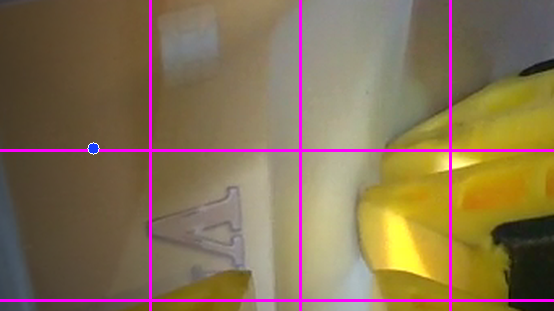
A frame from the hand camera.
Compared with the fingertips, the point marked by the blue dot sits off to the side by 1.2 inches left.
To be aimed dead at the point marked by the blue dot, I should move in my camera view up.
